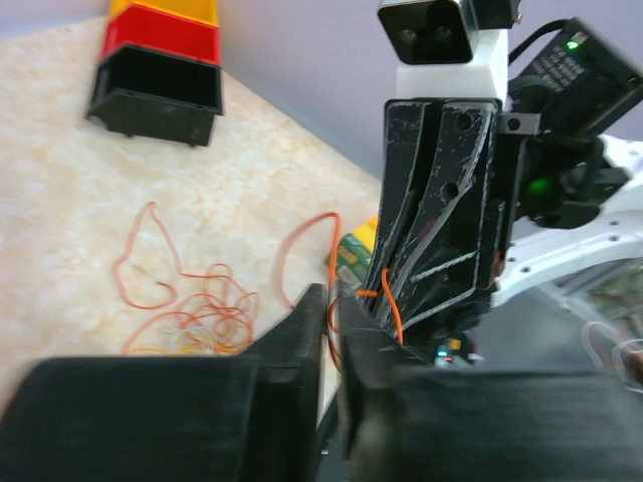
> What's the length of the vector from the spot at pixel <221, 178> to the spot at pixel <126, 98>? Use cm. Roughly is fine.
~16 centimeters.
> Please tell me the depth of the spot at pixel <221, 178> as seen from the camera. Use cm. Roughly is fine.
~60 centimeters.
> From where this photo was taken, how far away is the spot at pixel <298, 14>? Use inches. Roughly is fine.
~28 inches.
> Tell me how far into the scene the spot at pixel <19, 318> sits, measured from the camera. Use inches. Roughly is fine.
~15 inches.
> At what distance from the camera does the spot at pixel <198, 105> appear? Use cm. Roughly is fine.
~56 centimeters.
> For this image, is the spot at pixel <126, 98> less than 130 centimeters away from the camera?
Yes.
